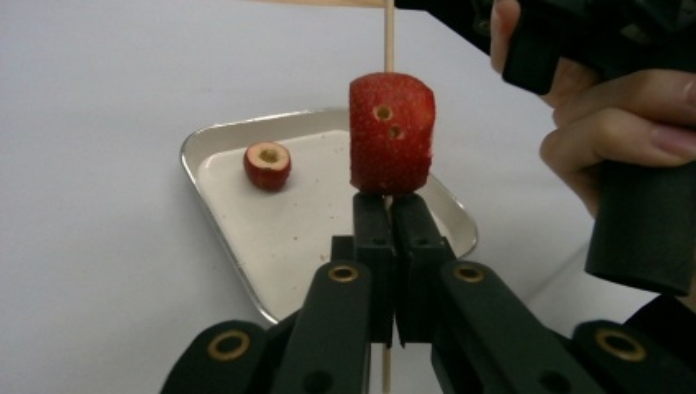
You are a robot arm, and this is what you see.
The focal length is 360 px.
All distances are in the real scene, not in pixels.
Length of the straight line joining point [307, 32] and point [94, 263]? Around 0.34 m
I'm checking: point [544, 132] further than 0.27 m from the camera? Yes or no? Yes
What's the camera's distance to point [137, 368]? Around 0.14 m
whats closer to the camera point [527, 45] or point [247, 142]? Point [527, 45]
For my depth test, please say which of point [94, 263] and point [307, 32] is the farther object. Point [307, 32]
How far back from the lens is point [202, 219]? Around 0.20 m
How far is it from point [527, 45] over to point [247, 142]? Around 0.18 m
